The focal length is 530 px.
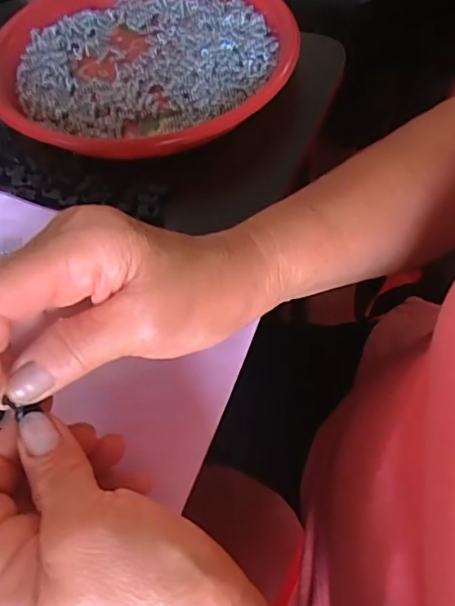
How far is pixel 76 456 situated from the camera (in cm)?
21.7

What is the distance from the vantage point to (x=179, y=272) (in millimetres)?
212

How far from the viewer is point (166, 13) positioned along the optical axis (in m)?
0.467

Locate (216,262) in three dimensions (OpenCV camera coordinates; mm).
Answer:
(-5, -17, 225)

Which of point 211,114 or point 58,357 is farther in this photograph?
point 211,114

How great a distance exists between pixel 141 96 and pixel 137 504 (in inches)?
12.26

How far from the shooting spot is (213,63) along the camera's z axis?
412 mm

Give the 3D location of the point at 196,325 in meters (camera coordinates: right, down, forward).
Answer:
(-0.013, 0.009, 0.223)

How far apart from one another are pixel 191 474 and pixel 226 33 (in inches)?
13.53

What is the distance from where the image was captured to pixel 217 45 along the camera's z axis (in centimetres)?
41.9

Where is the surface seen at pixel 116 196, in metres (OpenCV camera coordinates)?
(-0.073, -0.071, 0.355)

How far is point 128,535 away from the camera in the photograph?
18.4 cm

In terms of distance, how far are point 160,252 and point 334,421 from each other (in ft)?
0.927

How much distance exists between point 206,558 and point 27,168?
0.298 metres

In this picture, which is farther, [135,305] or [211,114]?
[211,114]

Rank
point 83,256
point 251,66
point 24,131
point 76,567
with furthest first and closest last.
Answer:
1. point 251,66
2. point 24,131
3. point 83,256
4. point 76,567

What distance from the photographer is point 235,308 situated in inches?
9.30

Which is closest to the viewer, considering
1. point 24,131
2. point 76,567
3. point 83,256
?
point 76,567

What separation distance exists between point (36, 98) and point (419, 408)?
35.1 cm

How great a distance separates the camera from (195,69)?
410mm

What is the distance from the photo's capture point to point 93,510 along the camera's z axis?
0.186 meters
